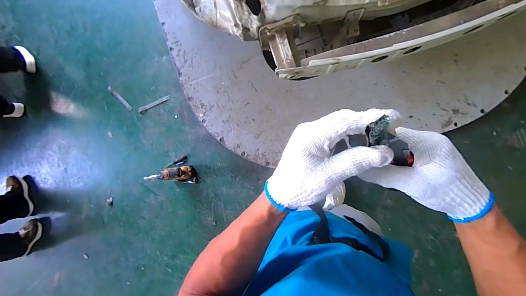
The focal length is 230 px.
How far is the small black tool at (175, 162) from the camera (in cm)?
146.0
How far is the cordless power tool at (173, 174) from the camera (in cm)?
132.7
